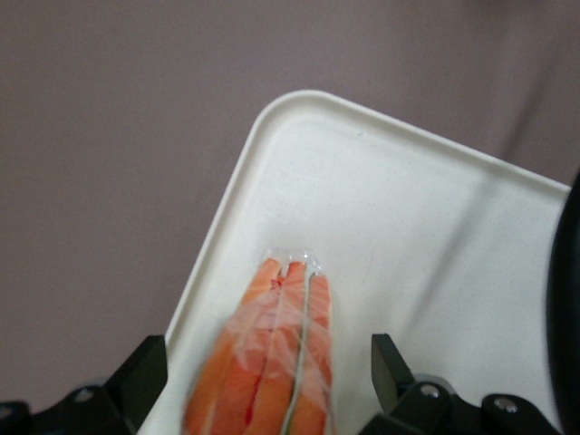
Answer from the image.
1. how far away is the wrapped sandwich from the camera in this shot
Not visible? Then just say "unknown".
0.147m, roughly.
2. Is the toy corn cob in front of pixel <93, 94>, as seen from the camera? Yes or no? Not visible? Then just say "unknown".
unknown
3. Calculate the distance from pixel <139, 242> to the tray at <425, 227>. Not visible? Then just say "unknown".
About 0.174m.
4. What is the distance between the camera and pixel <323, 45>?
It's about 0.213m away.
